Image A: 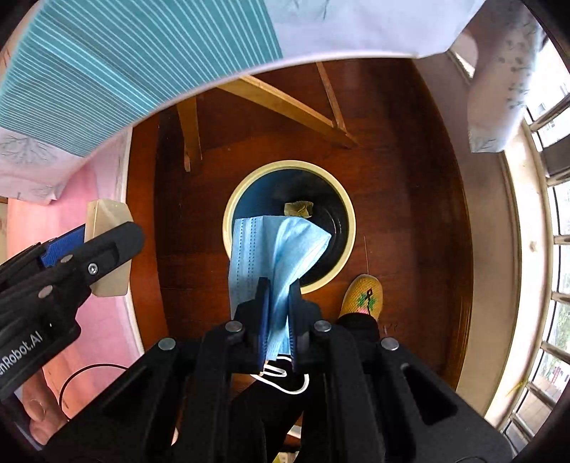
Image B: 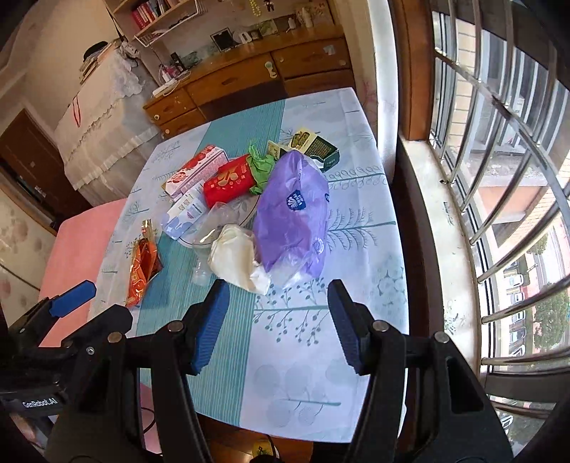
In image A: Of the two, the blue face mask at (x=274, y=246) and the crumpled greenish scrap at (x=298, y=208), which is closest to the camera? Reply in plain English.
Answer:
The blue face mask is closer.
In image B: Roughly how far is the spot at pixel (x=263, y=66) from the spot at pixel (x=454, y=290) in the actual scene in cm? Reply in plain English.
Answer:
113.5cm
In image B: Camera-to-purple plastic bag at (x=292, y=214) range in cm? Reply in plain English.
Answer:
About 22.4cm from the camera.
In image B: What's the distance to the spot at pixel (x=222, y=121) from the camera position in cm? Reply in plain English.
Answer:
Somewhere near 56.5cm.
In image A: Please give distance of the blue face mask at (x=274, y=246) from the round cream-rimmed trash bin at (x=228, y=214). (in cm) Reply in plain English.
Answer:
Looks like 29.7cm.
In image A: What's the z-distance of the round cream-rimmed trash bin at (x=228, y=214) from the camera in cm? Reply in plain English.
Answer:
40.8cm from the camera.
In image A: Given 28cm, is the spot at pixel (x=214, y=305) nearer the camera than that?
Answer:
No.
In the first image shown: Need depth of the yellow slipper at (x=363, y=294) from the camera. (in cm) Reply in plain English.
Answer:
Looks like 52.5cm.
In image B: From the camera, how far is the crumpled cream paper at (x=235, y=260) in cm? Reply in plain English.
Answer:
25.9cm.
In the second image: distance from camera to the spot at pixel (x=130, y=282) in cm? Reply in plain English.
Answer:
Around 32.7cm.
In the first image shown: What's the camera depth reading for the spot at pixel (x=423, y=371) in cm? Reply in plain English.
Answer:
4.6cm.
